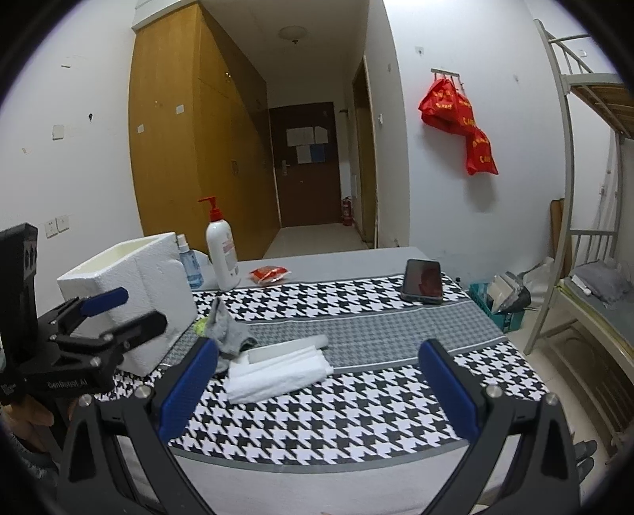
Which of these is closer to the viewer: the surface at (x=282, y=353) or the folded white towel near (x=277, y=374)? The folded white towel near (x=277, y=374)
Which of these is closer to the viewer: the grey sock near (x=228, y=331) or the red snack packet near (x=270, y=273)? The grey sock
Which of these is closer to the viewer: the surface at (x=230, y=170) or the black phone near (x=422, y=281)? The black phone near (x=422, y=281)
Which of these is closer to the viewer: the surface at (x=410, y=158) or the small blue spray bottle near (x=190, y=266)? The small blue spray bottle near (x=190, y=266)
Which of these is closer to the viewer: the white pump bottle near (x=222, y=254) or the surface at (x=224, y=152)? The white pump bottle near (x=222, y=254)
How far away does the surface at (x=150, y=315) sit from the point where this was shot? 136 millimetres
